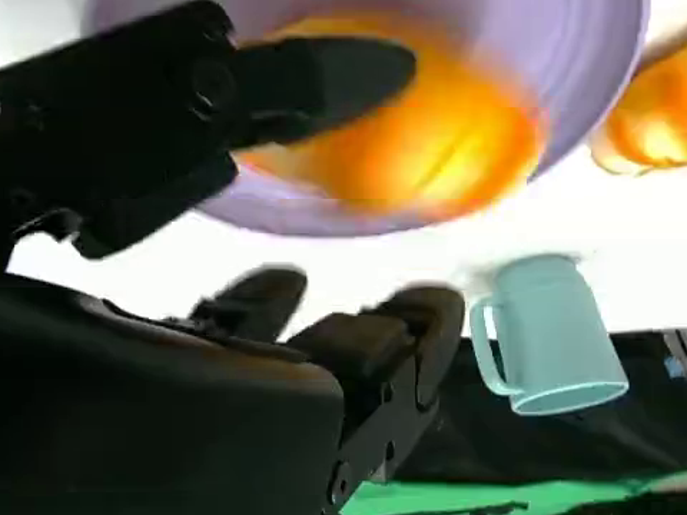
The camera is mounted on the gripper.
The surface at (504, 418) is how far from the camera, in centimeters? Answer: 85cm
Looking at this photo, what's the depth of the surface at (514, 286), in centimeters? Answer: 39cm
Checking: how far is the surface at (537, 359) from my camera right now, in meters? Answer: 0.36m
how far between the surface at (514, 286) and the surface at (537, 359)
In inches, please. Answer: 2in
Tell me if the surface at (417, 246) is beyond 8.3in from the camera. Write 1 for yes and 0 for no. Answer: 1
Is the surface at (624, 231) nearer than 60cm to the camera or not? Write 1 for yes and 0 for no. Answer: 1
